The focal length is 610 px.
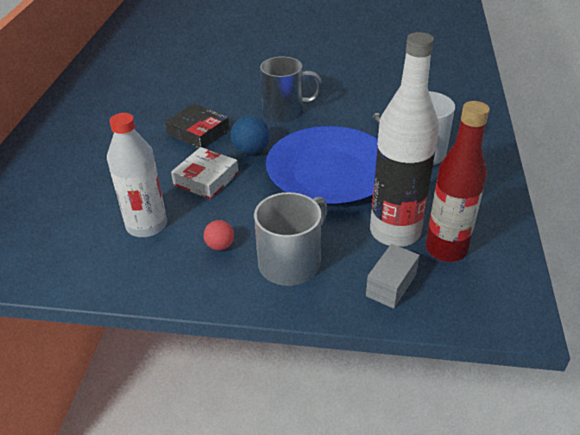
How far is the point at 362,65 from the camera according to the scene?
128.3 centimetres

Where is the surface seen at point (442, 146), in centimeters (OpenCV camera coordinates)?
(25.2, -11.8, 99.8)

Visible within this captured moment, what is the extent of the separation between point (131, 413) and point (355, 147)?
0.844 m

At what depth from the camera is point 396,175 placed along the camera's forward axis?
79.0 centimetres

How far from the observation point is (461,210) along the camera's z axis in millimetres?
784

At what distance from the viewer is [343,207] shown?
3.081ft

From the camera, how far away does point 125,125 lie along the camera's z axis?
2.594 ft

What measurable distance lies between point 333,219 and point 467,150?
249mm

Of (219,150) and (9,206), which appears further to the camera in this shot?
(219,150)

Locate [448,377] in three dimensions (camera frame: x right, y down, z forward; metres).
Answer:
(0.387, 0.391, 1.475)

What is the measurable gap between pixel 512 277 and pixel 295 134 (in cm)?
43.6

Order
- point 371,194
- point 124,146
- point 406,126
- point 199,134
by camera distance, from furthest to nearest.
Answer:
1. point 199,134
2. point 371,194
3. point 124,146
4. point 406,126

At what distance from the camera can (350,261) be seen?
85.3 cm

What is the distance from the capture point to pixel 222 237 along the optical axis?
84.7cm

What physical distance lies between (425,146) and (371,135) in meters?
0.289

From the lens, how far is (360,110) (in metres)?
1.150

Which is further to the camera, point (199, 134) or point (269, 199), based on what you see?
point (199, 134)

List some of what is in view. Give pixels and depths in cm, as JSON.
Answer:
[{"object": "box", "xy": [198, 126], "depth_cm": 106.5}, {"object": "bottle", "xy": [406, 151], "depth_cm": 76.2}, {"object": "mug", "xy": [285, 89], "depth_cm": 107.8}]
